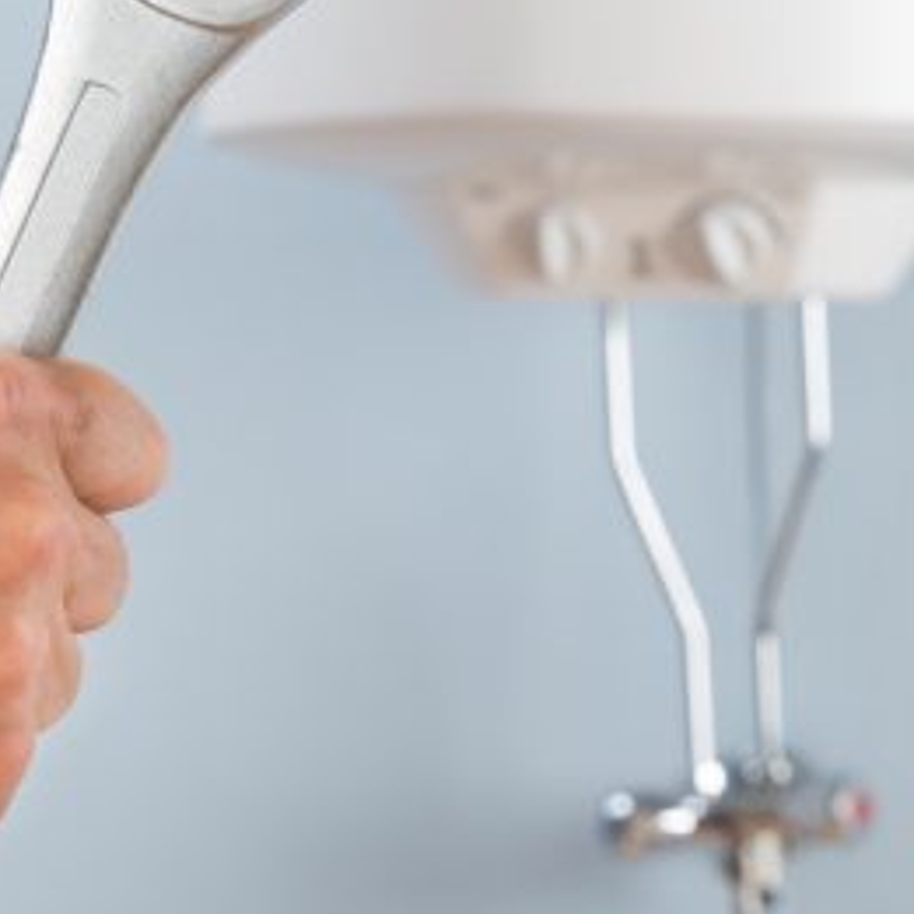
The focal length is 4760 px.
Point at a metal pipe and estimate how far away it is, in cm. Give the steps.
Pixel: (660, 555)
Edges: (604, 309), (719, 789)
Size in pixels = sqrt((719 - 604)^2 + (789 - 309)^2) = 494 px
Real size: about 17.3 cm
Depth = focal length * real size / size in pixels = 4760 * 17.3 / 494 = 166.7 cm
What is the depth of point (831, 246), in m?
1.483
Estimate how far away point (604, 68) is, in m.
1.344
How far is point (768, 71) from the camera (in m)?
1.352
